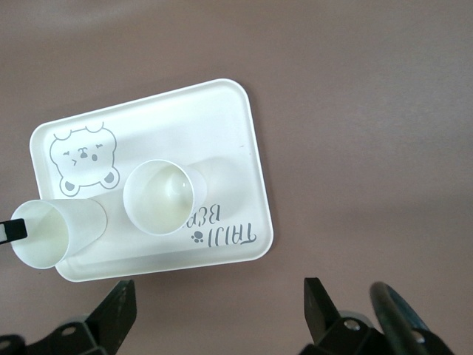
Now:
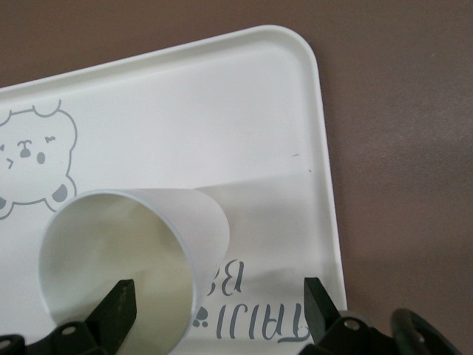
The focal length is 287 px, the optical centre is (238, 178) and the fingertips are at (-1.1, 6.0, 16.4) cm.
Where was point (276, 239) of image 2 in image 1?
[235, 191]
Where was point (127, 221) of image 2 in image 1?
[154, 190]
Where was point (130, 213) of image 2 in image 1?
[156, 185]
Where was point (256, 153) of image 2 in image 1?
[221, 146]
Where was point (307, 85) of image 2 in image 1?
[244, 110]
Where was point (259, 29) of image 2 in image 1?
[217, 81]
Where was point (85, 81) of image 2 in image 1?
[118, 111]
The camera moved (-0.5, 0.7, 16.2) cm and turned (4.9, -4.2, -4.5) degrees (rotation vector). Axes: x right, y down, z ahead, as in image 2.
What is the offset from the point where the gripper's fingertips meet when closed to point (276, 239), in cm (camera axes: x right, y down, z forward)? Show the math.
Same point in image 1: (235, 191)
Lens distortion: small
Without the rotation = (235, 191) rotated by (-4.9, 4.2, 4.5) degrees = (254, 216)
Disparity in y = 216 - 239 = -23 px
Pixels from centre = 216 - 178 = 38 px
Depth = (focal length · move down - pixels from centre · move ahead) / disparity = (287 · 0.7 - 38 · 16.2) / (-23) = (200.9 - 615.6) / (-23) = -414.7 / (-23) = 18.0 cm
Right of the camera = (x - centre x) · depth / focal length = (276 - 238) · 18.0 / 287 = 2.4 cm
Down from the camera = (y - centre y) · depth / focal length = (239 - 178) · 18.0 / 287 = 3.8 cm
From the fingertips = (right, down, depth) - fingertips = (2.4, 3.8, 18.0) - (-1.1, 6.0, 16.4) = (3.5, -2.2, 1.6) cm
Between the fingers? no
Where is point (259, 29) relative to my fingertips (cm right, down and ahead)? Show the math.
Same point in image 1: (217, 81)
Lens distortion: small
Without the rotation = (217, 81) rotated by (-4.9, 4.2, 4.5) degrees = (245, 107)
Disparity in y = 107 - 29 = 78 px
Pixels from centre = 107 - 178 = -71 px
Depth = (focal length · move down - pixels from centre · move ahead) / disparity = (287 · 0.7 - (-71) · 16.2) / 78 = (200.9 - (-1150.2)) / 78 = 1351.1 / 78 = 17.3 cm
Right of the camera = (x - centre x) · depth / focal length = (259 - 238) · 17.3 / 287 = 1.3 cm
Down from the camera = (y - centre y) · depth / focal length = (29 - 178) · 17.3 / 287 = -9.0 cm
From the fingertips = (right, down, depth) - fingertips = (1.3, -9.0, 17.3) - (-1.1, 6.0, 16.4) = (2.4, -15.0, 0.9) cm
Between the fingers? no
